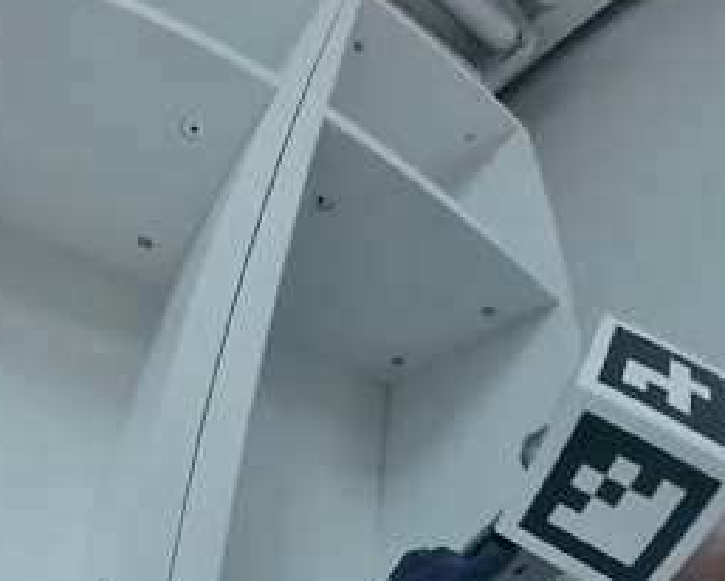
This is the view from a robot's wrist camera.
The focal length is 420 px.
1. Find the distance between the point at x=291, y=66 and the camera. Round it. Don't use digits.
twenty-eight centimetres
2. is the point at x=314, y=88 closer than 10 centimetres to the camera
no
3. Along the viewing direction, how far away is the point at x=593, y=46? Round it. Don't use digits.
one hundred thirteen centimetres
